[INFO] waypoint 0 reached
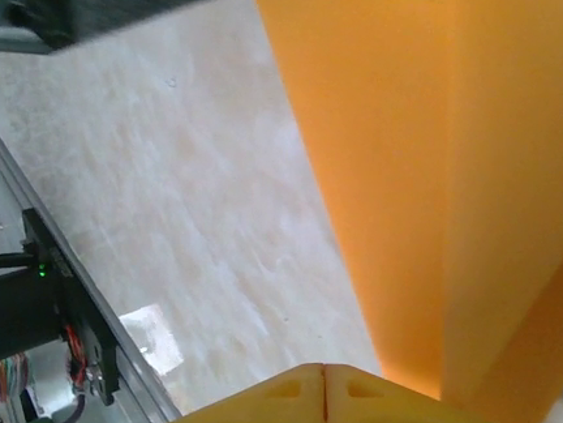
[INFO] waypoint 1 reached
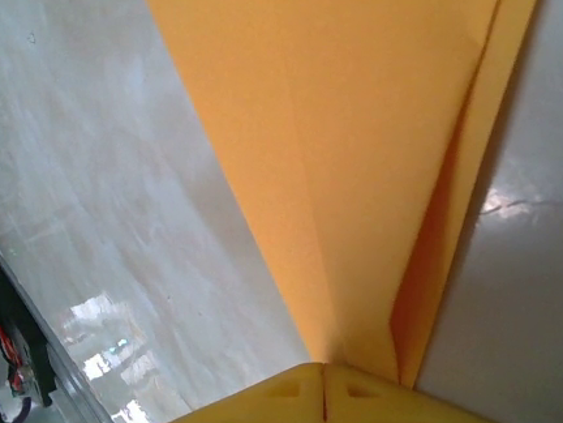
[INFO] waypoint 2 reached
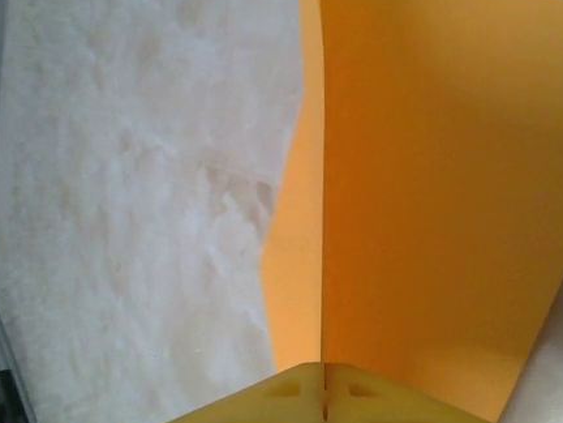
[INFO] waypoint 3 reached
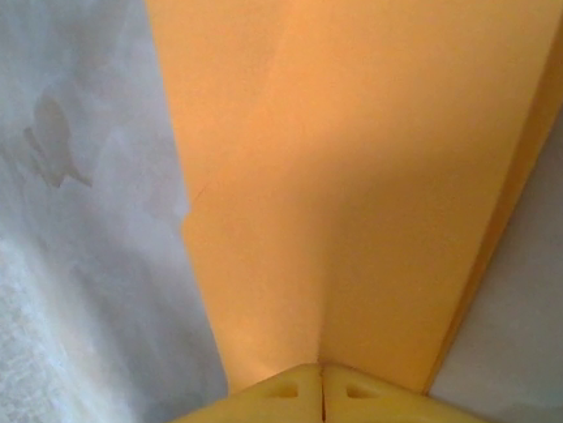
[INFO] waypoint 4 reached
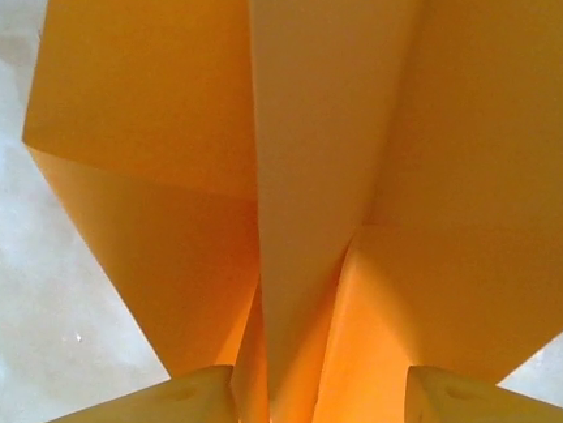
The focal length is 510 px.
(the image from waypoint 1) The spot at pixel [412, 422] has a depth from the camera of 7.0 centimeters.
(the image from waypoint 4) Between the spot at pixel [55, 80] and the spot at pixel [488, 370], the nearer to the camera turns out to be the spot at pixel [55, 80].
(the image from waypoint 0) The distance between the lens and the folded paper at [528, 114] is 8.1 centimeters.
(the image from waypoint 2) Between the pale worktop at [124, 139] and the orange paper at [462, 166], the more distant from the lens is the pale worktop.
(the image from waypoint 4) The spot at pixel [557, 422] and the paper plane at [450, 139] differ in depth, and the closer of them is the spot at pixel [557, 422].
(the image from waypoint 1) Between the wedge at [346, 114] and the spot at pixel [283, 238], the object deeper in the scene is the spot at pixel [283, 238].
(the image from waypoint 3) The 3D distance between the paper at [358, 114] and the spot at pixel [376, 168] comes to 0.7 centimeters.
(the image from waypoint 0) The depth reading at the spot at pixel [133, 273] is 28.0 centimeters.
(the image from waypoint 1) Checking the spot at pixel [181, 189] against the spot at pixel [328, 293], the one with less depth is the spot at pixel [328, 293].
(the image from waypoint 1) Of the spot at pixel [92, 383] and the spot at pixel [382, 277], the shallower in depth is the spot at pixel [382, 277].
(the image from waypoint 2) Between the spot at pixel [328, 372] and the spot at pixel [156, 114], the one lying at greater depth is the spot at pixel [156, 114].
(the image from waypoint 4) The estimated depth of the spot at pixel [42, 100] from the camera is 6.5 centimeters.
